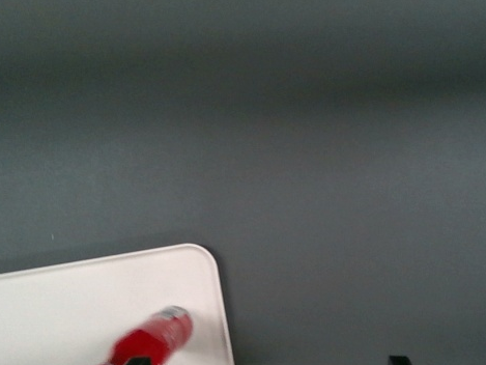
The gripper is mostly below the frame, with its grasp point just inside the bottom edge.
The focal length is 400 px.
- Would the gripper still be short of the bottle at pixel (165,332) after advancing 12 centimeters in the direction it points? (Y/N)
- Y
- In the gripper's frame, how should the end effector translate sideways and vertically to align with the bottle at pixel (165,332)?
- Left by 12.1 centimeters, down by 8.8 centimeters
